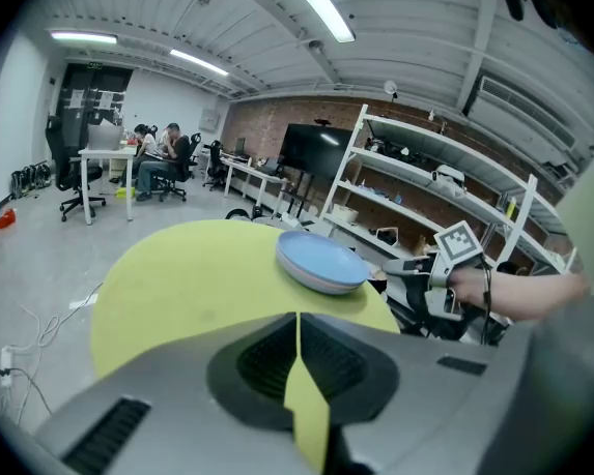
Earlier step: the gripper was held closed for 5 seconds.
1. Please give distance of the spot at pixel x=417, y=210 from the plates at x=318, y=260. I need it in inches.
79.6in
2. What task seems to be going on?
Someone seems to be using hand-held grippers to handle the dishes on a table.
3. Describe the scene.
A gripper camera looks over a round yellow-green table with a blue dish stacked on a pinkish one, and an arm with another gripper device reaches in from the right. Behind it is an office-like room with white shelving, a large dark screen and a brick wall. Two people sit near desks in the background on the left.
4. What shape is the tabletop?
Round
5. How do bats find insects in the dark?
Many bats use echolocation, making high-pitched calls and listening for the echoes.
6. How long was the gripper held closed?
5 seconds
